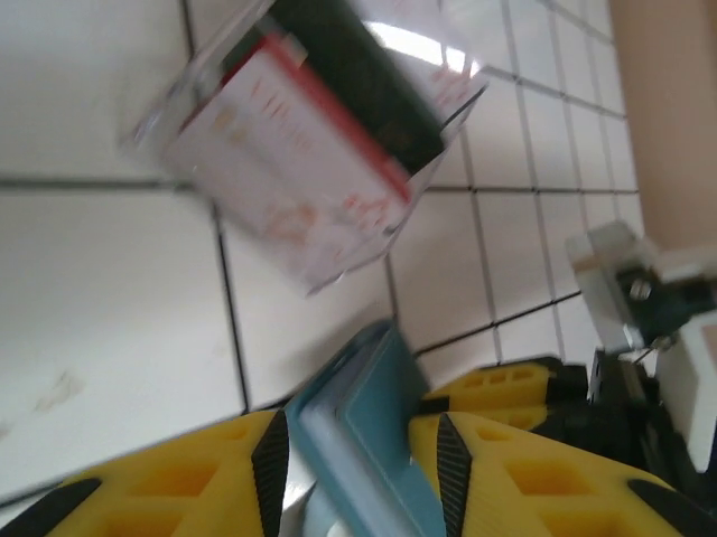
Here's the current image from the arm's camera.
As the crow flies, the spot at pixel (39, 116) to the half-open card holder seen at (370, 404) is 16.7 cm.
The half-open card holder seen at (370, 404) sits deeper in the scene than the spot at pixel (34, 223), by 4.9 cm.
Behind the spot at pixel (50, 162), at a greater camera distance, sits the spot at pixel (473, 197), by 17.1 cm.
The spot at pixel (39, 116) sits 15.1 cm from the camera.
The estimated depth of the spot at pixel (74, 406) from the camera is 14.9 cm.
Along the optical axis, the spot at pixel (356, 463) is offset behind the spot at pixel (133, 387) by 2.9 cm.
